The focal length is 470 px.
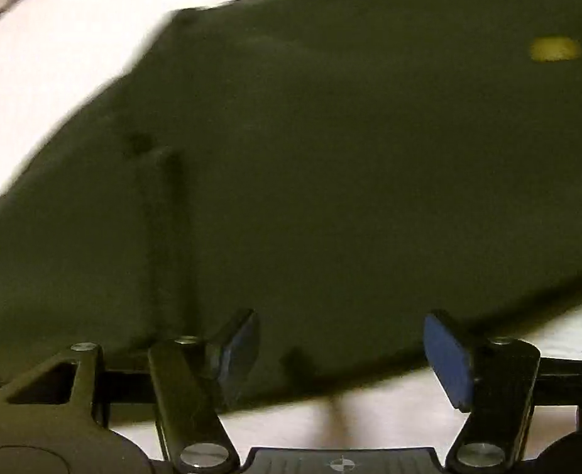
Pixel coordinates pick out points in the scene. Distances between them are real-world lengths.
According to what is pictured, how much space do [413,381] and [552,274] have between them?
6.7 centimetres

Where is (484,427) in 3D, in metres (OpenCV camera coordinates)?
(0.029, 0.030, 0.063)

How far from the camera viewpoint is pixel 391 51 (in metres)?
0.217

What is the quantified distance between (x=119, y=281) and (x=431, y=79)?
184 millimetres

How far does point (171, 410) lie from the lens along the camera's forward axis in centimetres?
7.0

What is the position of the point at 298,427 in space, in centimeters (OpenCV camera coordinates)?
(0.1, 7.7, 18.0)

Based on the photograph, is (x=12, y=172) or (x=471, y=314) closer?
(x=471, y=314)

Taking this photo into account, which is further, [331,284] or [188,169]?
[188,169]

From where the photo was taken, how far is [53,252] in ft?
0.848

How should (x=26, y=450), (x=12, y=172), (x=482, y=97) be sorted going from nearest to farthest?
(x=26, y=450), (x=482, y=97), (x=12, y=172)

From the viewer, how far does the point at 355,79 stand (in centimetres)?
21.7

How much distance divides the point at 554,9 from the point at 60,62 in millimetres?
405

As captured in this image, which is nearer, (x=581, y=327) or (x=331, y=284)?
(x=581, y=327)

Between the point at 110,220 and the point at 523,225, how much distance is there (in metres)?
0.209

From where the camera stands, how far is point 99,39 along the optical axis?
366 mm

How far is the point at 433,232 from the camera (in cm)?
18.1

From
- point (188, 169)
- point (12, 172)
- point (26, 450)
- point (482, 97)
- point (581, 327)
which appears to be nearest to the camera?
point (26, 450)

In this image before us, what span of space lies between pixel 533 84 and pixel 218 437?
0.196 metres

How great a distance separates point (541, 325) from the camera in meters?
0.156

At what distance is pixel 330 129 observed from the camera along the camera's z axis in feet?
0.703

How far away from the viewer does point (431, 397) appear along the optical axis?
164 mm

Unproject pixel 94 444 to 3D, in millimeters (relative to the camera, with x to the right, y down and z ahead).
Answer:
(-29, 30, 59)

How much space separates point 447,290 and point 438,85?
0.095 m
